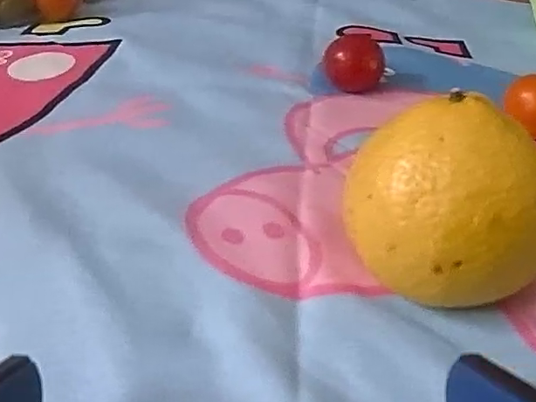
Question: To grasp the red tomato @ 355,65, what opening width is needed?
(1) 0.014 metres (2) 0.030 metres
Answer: 2

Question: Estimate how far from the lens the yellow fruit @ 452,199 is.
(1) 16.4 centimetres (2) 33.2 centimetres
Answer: 1

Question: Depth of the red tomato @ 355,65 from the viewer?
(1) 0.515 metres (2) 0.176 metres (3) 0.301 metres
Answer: 3

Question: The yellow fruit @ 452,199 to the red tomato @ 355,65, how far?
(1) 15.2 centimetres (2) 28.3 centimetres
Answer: 1

